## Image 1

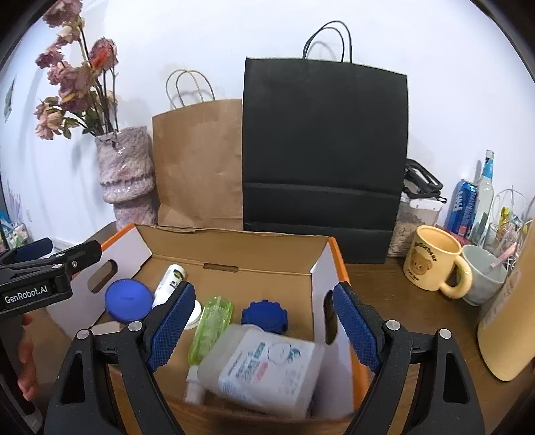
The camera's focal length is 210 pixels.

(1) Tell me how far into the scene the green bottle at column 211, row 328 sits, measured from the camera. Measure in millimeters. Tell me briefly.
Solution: Somewhere near 180 millimeters.
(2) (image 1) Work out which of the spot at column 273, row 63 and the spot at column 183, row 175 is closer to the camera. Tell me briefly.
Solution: Pretty sure it's the spot at column 273, row 63.
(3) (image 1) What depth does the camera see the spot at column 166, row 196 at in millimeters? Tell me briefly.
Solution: 397 millimeters or so.
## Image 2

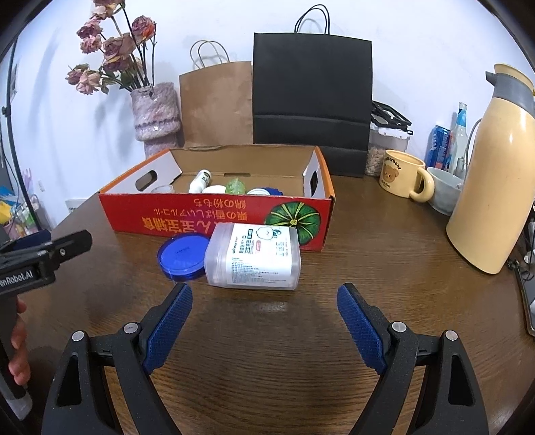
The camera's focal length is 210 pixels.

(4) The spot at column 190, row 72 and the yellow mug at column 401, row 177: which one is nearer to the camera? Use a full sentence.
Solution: The yellow mug at column 401, row 177 is closer to the camera.
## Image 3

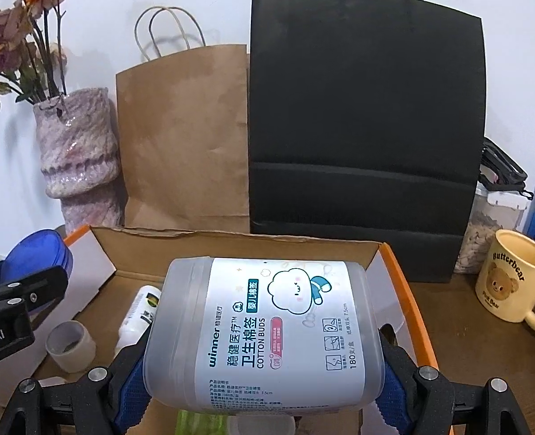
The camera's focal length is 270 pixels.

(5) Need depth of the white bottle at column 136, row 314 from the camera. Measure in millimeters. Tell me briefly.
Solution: It's roughly 202 millimeters from the lens.
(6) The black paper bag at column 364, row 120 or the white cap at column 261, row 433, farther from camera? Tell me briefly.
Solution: The black paper bag lies farther out.
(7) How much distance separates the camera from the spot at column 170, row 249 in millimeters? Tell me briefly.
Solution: The depth is 271 millimeters.
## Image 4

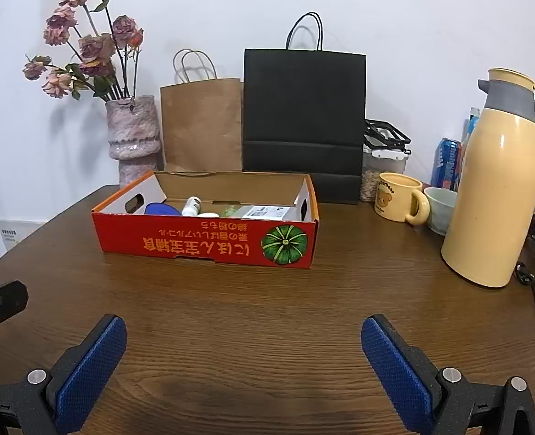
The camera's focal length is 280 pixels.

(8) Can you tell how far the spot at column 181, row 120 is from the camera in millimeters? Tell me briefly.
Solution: 619 millimeters.
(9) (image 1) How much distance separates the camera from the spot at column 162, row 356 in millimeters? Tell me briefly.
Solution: The spot at column 162, row 356 sits about 64 millimeters away.
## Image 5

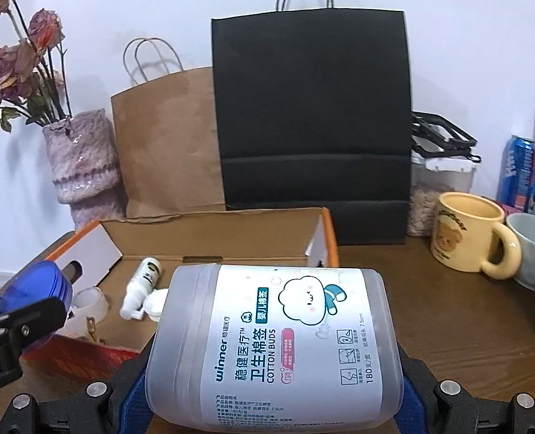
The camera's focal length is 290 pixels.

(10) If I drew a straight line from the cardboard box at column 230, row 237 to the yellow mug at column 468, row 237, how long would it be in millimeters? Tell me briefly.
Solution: Roughly 295 millimeters.
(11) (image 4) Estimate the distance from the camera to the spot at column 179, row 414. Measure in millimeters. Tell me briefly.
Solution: I'd say 175 millimeters.
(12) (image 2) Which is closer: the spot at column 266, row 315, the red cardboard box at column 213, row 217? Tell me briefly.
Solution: Pretty sure it's the spot at column 266, row 315.
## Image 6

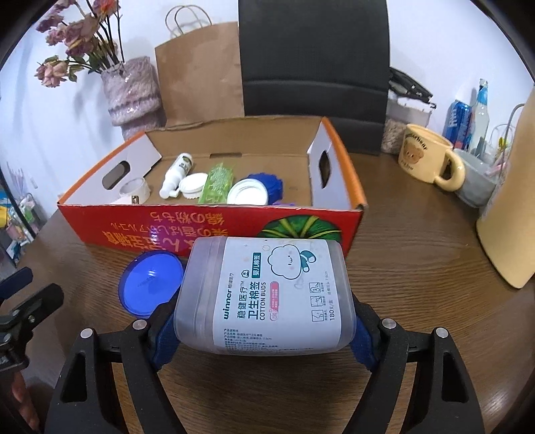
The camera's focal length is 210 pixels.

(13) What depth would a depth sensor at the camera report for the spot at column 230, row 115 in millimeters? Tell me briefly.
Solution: Around 358 millimeters.
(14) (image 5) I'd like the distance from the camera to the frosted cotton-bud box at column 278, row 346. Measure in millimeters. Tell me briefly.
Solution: I'd estimate 83 millimeters.
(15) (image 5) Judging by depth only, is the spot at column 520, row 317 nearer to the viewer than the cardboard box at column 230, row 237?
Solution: Yes
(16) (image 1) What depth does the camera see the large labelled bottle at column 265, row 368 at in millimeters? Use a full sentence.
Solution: The camera is 117 millimeters from the large labelled bottle at column 265, row 368.
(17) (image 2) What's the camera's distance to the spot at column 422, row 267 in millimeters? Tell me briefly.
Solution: Depth: 203 millimeters.
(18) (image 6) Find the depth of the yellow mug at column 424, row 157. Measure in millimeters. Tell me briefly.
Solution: Maybe 239 millimeters.
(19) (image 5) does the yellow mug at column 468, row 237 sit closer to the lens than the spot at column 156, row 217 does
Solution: Yes
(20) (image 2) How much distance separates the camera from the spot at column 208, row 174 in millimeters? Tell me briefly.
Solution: It's roughly 387 millimeters from the lens.
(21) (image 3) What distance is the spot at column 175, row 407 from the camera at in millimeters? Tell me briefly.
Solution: The spot at column 175, row 407 sits about 72 millimeters away.
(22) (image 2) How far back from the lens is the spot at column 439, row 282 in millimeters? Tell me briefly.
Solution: It's 179 millimeters away.
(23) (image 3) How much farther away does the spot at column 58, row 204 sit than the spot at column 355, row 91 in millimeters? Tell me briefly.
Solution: It's 234 millimeters farther away.
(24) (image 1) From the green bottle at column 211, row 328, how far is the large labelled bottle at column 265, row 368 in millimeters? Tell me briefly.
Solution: Looks like 82 millimeters.
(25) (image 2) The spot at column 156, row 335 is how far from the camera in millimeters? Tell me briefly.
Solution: I'd say 64 millimeters.
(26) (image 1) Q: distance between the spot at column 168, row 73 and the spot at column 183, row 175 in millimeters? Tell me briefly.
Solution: Best guess: 250 millimeters.
